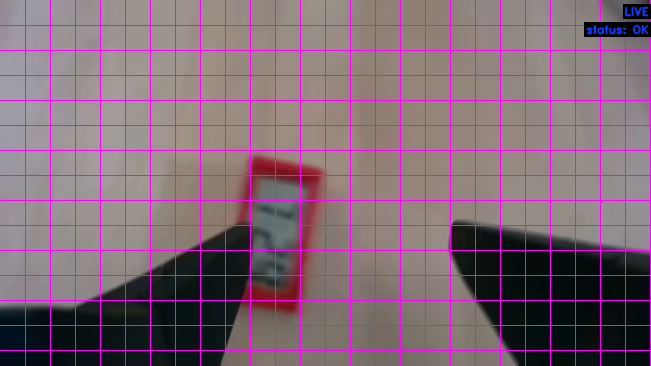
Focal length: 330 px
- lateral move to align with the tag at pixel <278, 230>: Left 0.030 m
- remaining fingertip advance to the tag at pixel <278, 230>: 0.029 m
